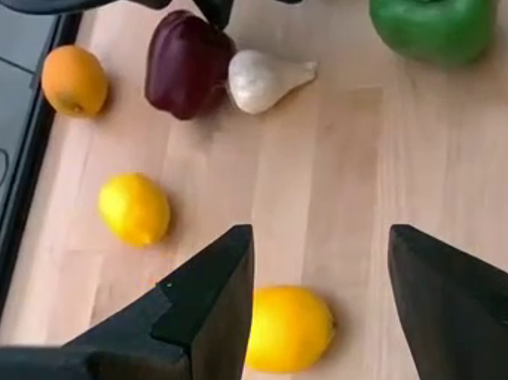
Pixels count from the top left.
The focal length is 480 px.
(1) need distance the lemon at pixel (134, 202) to the garlic bulb at pixel (266, 76)
Give it in meters. Number only.
Solution: 0.139
(2) How wide is the lemon at pixel (134, 202) from the gripper's point of view? Give it in meters. Number only.
Solution: 0.060
(3) What's the distance to the lemon at pixel (134, 202) from the camera position? Give it in meters. Number only.
Solution: 0.367
